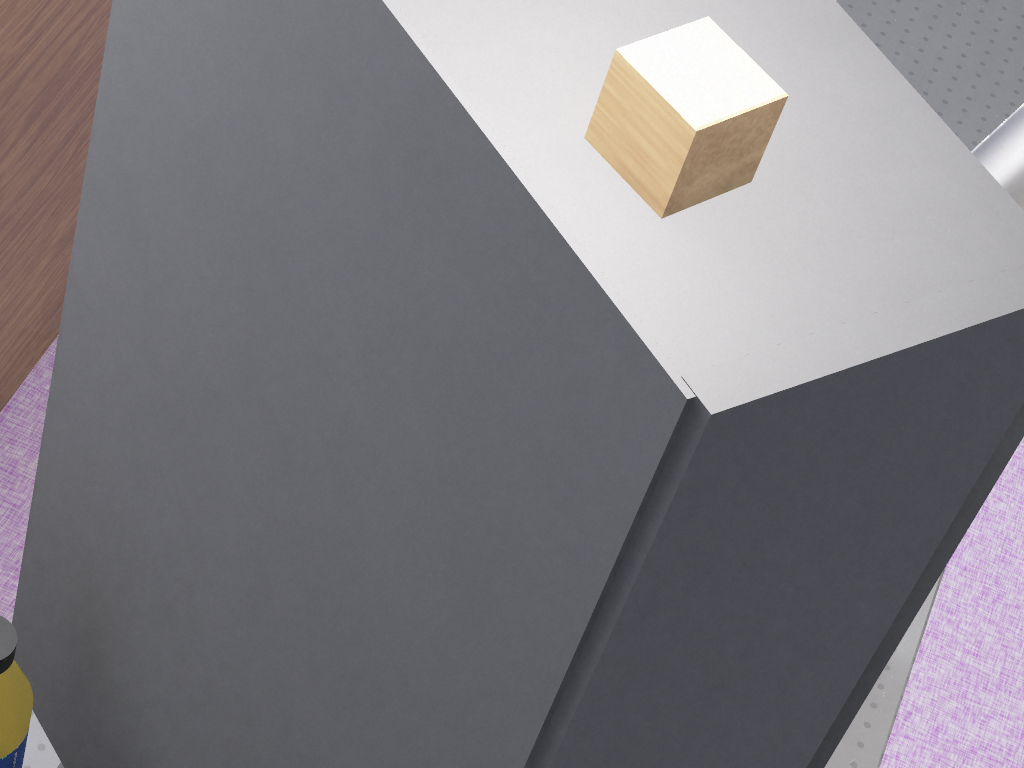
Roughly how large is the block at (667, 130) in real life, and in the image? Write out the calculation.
True size: about 5.9 cm
Edges: (622, 176), (745, 53)
Apparent size = sqrt((745 - 622)^2 + (176 - 53)^2) = 174 px
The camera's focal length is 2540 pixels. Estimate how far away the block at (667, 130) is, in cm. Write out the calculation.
Depth = focal length * true size / apparent size = 2540 * 5.9 / 174 = 86.1 cm
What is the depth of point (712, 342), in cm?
83.0
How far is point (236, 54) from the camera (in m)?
1.01
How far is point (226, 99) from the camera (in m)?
1.03
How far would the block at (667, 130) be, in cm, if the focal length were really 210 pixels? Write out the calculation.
Depth = focal length * true size / apparent size = 210 * 5.9 / 174 = 7.1 cm
